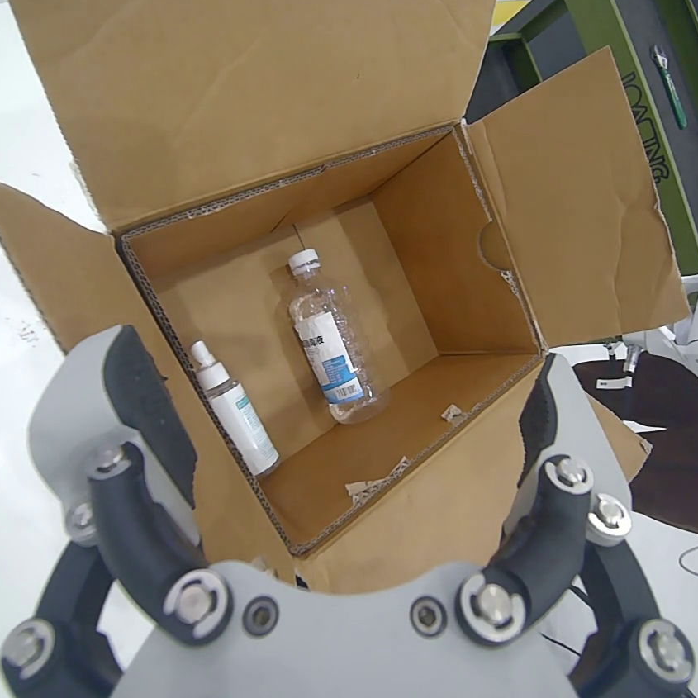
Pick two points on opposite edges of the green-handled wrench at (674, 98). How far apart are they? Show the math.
Physical span: about 15.6 cm
Edges: (654, 45), (686, 127)
Span in the image = sqrt((686 - 654)^2 + (127 - 45)^2) = 88 px
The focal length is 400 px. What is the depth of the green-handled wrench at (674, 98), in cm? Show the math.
Distance = focal length * physical span / span in the image = 400 * 15.6 / 88 = 70.9 cm
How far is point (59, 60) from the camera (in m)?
0.155
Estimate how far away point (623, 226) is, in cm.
31.9
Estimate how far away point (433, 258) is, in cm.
44.9
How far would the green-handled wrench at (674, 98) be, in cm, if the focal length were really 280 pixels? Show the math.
Distance = focal length * physical span / span in the image = 280 * 15.6 / 88 = 49.6 cm
